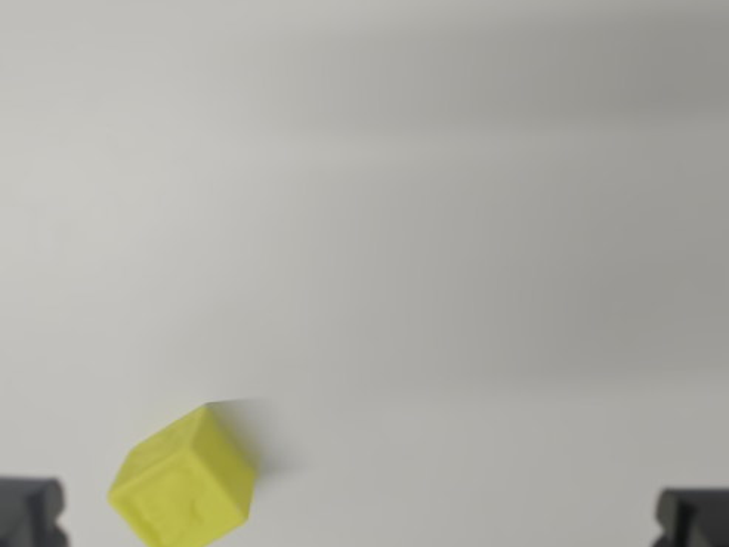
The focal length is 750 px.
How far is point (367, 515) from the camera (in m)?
0.46
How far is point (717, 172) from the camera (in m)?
0.41
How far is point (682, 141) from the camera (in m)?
0.41
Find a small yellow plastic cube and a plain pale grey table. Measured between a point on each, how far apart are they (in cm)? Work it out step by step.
Small yellow plastic cube: at (182, 487), depth ≈ 39.9 cm
Plain pale grey table: at (473, 243), depth ≈ 42.0 cm
Offset in the image plane ≈ 20.6 cm
Depth offset = 42.0 - 39.9 = 2.1 cm
Straight-line distance = √(offset in the image plane² + depth offset²) = √(20.6² + 2.1²) = 20.7 cm
